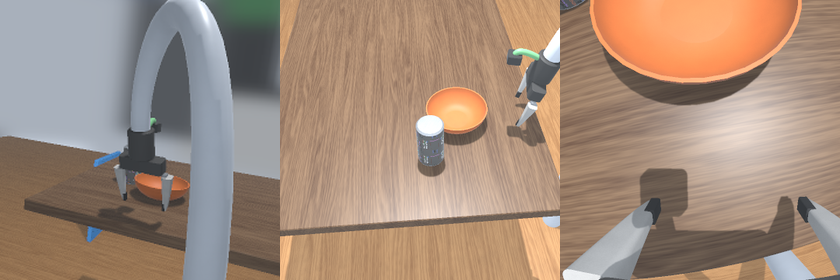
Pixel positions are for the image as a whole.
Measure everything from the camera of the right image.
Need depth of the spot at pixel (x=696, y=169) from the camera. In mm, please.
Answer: 199
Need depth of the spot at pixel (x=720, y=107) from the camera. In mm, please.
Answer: 201
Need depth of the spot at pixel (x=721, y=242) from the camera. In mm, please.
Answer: 194
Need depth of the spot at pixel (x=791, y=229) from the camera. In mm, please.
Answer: 193
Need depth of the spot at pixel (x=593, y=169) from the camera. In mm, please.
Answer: 201
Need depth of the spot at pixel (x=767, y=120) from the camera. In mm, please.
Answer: 200
